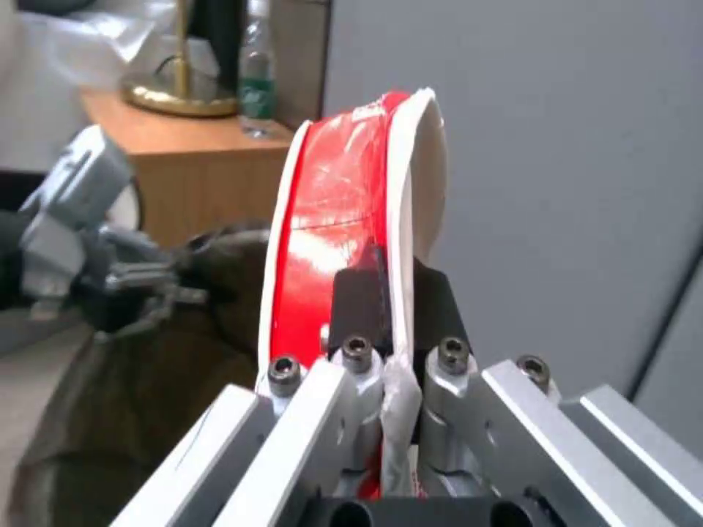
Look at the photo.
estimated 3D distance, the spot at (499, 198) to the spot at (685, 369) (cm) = 19.2
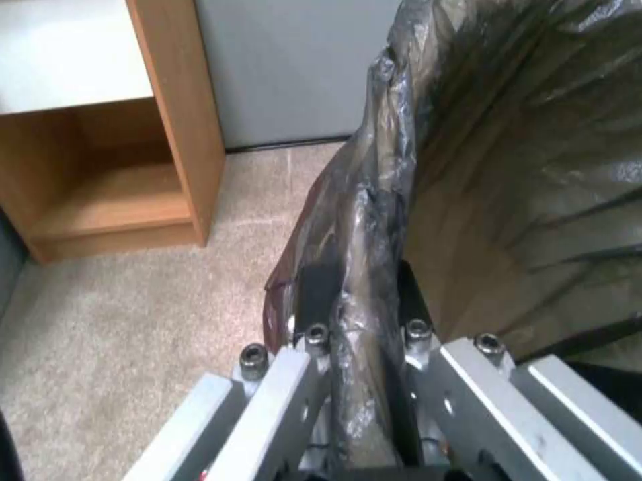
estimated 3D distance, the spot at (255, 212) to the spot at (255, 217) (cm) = 1.5
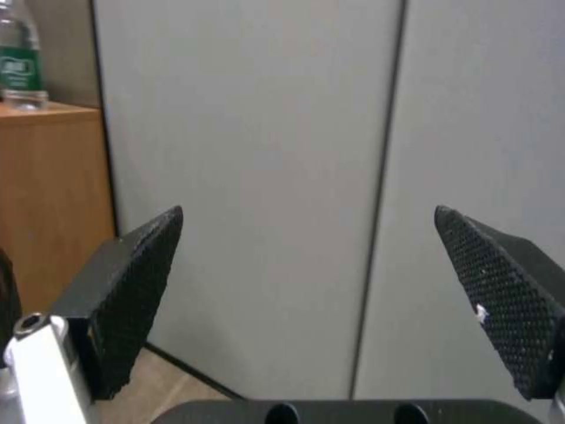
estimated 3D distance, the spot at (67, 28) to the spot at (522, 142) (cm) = 75.1
